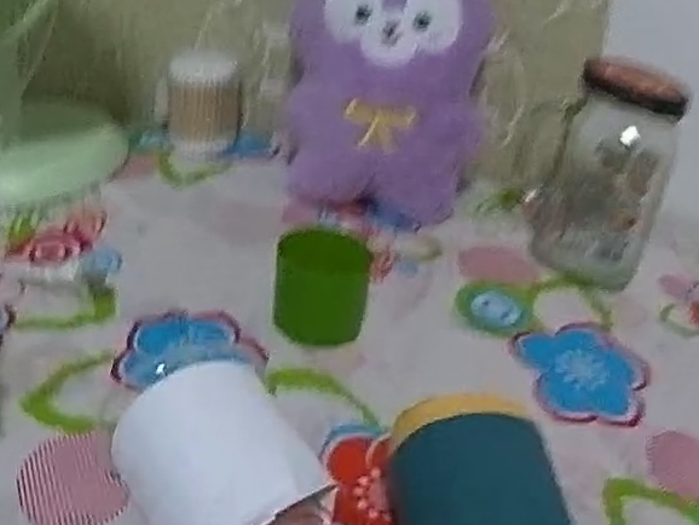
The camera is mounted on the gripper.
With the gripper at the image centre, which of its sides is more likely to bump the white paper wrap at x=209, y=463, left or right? left
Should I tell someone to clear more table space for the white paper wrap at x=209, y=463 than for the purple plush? no
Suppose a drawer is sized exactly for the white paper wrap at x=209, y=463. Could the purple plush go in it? no
